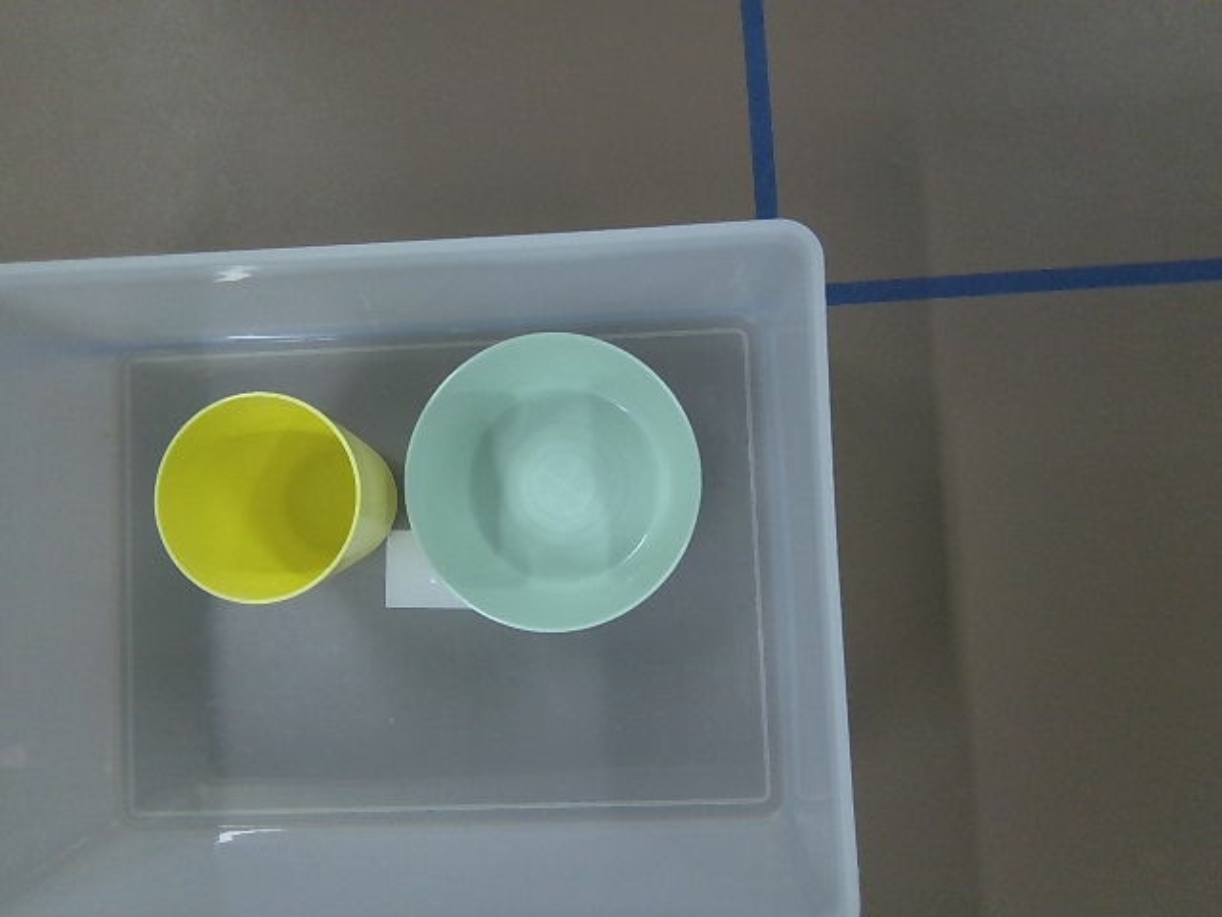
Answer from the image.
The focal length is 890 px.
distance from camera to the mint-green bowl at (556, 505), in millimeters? About 400 millimeters.
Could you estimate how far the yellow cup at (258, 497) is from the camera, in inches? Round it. About 15 inches.
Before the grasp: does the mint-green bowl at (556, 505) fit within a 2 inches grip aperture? Nope.
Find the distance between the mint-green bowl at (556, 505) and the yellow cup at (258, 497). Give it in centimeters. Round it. About 13 centimeters.
